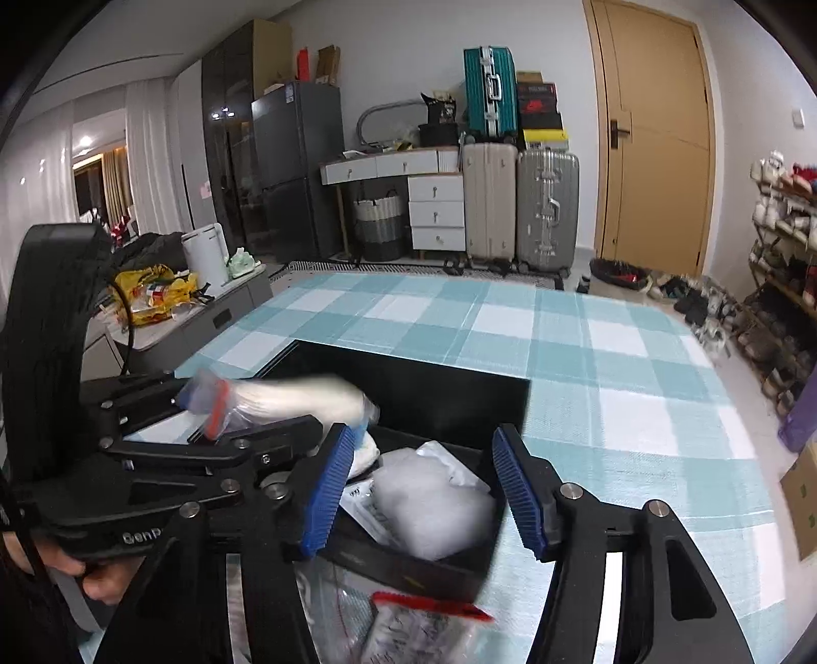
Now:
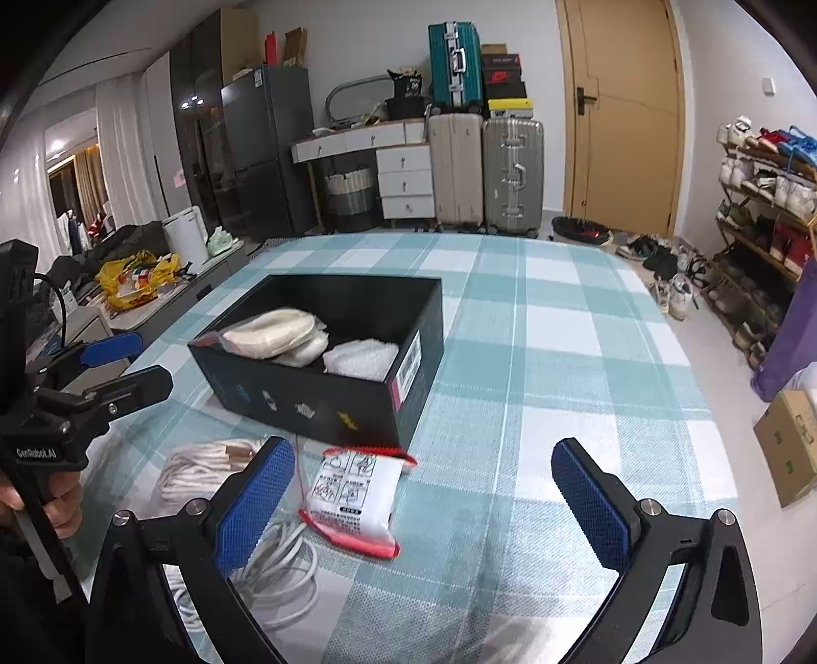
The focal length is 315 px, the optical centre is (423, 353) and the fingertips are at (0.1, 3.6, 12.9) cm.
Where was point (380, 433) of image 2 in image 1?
[452, 592]
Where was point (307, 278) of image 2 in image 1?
[358, 352]
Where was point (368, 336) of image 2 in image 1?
[428, 435]
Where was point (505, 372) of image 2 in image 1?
[584, 483]
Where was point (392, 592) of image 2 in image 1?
out of view
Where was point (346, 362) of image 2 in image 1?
[416, 512]
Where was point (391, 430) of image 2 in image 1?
[467, 591]
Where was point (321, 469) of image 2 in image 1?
[376, 629]
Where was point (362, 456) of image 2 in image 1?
[430, 619]
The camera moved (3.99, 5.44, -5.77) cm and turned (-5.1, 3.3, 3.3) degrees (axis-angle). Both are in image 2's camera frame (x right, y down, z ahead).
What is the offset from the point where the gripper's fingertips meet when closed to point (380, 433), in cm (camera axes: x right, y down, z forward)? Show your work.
In image 1: (452, 592)
Lens distortion: too large to triangulate
Estimated depth: about 18.3 cm
Right of the camera: about -2.6 cm
Down from the camera: about 4.8 cm
From the fingertips = (right, down, depth) - fingertips = (-2.6, 4.8, 18.3) - (0.1, 3.6, 12.9) = (-2.7, 1.2, 5.4) cm
Between the fingers? no
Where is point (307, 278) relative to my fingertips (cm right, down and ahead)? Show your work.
In image 1: (358, 352)
Lens distortion: too large to triangulate
Estimated depth: about 27.0 cm
Right of the camera: about -10.7 cm
Down from the camera: about -7.0 cm
From the fingertips = (right, down, depth) - fingertips = (-10.7, -7.0, 27.0) - (0.1, 3.6, 12.9) = (-10.8, -10.6, 14.1) cm
Between the fingers? no
